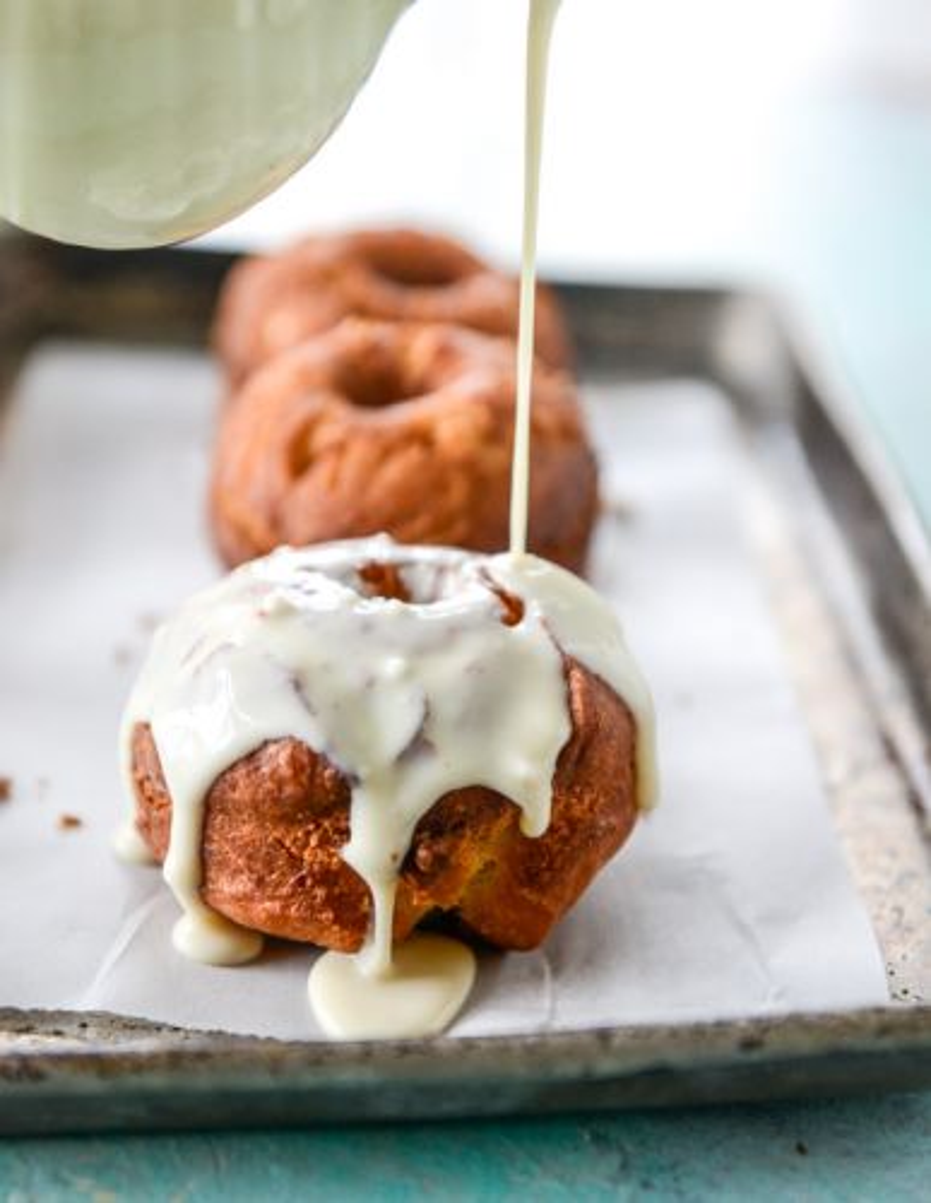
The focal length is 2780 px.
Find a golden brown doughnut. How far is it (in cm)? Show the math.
Position in the image: (441, 860)
Edges: (157, 855), (633, 821)
Size in the image = √((633 - 157)² + (855 - 821)²) = 477 px
True size ≈ 7.9 cm
Depth = focal length · true size / size in the image = 2780 · 7.9 / 477 = 46.0 cm
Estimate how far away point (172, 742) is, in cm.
46.4
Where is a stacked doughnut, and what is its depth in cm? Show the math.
Position in the image: (388, 403)
Edges: (220, 354), (590, 455)
Size in the image = √((590 - 220)² + (455 - 354)²) = 384 px
True size ≈ 8.0 cm
Depth = focal length · true size / size in the image = 2780 · 8.0 / 384 = 57.9 cm
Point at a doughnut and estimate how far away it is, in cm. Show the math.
Position in the image: (463, 725)
Edges: (126, 739), (650, 739)
Size in the image = 650 - 126 = 524 px
True size ≈ 8.7 cm
Depth = focal length · true size / size in the image = 2780 · 8.7 / 524 = 46.2 cm
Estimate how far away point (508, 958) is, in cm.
46.7
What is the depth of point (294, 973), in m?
0.461
